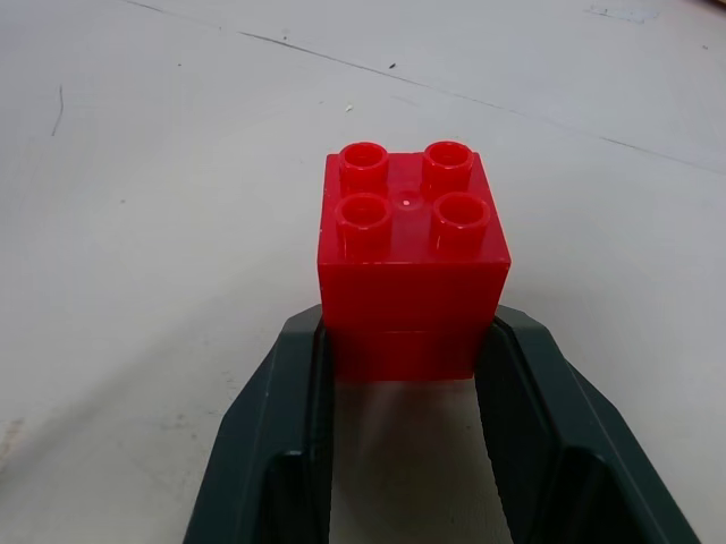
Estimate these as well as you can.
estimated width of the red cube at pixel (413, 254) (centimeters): 3
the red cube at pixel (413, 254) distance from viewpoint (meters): 0.07
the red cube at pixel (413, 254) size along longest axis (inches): 2
